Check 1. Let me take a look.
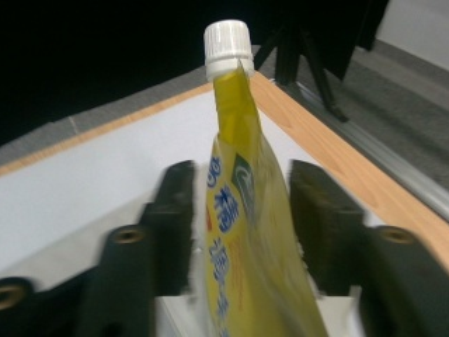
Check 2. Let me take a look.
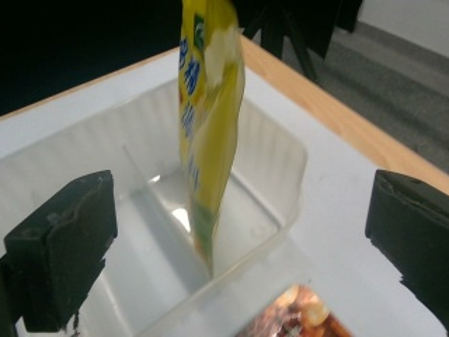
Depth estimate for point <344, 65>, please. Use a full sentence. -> Relative to the camera, point <344, 65> sits at a depth of 58.8 inches.
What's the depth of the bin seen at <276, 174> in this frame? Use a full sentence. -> The bin seen at <276, 174> is at a depth of 9.5 inches.
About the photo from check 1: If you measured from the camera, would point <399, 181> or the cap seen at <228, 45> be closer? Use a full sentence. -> Between point <399, 181> and the cap seen at <228, 45>, the one more in the foreground is the cap seen at <228, 45>.
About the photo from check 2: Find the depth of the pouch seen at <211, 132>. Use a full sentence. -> The image puts the pouch seen at <211, 132> at a depth of 4.5 inches.
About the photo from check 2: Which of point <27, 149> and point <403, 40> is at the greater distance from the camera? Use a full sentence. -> Seen from the camera, of point <27, 149> and point <403, 40> the further one is point <403, 40>.
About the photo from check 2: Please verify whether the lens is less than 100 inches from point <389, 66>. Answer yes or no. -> yes
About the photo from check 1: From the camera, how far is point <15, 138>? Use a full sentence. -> The distance from the camera to point <15, 138> comes out to 44.5 inches.
